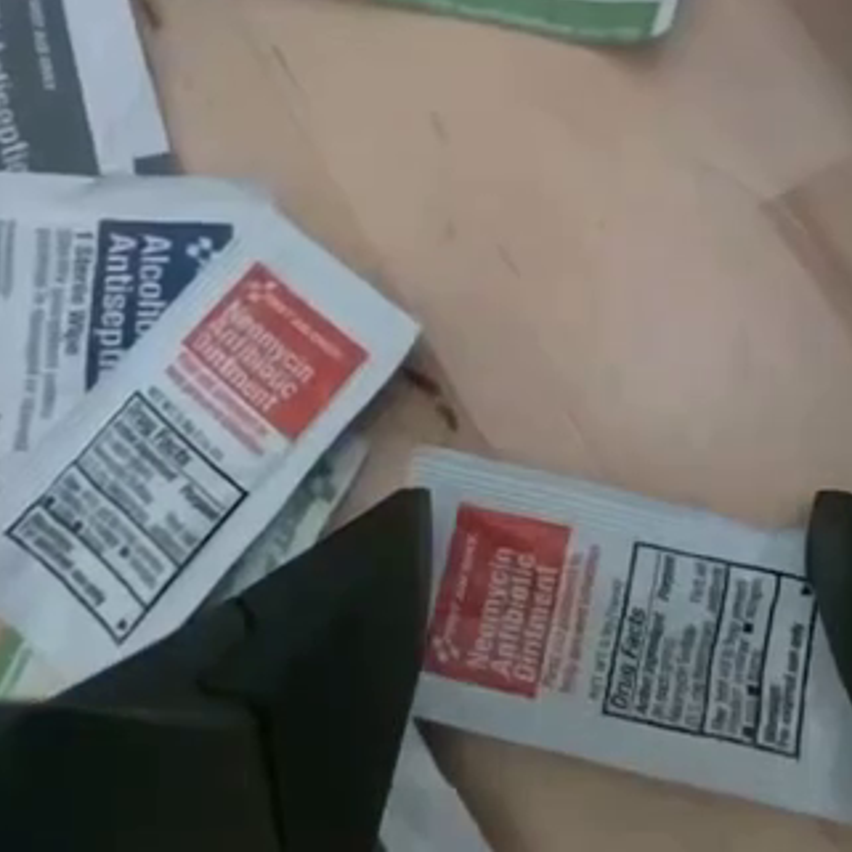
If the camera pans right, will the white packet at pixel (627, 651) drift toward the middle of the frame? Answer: yes
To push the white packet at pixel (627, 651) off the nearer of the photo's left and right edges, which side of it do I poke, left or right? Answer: left
